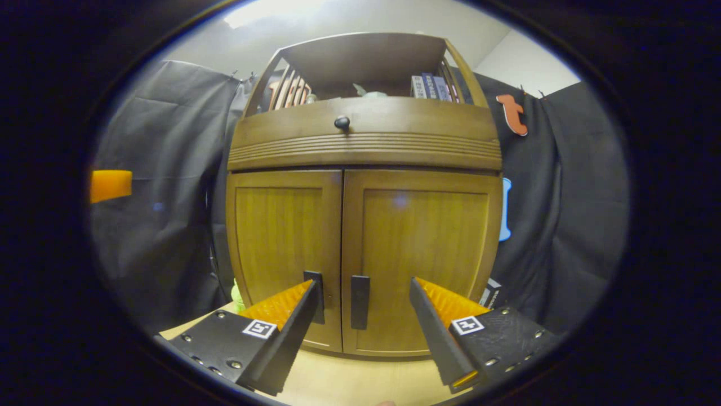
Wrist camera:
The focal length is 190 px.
From where the picture was taken, the spot at x=246, y=173 is about 29.6 cm away.
Seen from the camera, the spot at x=387, y=251 lies at a depth of 27.0 cm.
Between the spot at x=499, y=280 and the spot at x=281, y=132, the lens is nearest to the spot at x=281, y=132.
The spot at x=308, y=168 lies at roughly 28.1 cm from the camera.
The z-distance from the camera to the spot at x=364, y=238 is 27.4 cm.
distance from the spot at x=281, y=132 to the spot at x=462, y=137 is roughly 30.6 cm
Relative to the camera, the spot at x=462, y=137 sits at a depth of 23.2 cm.
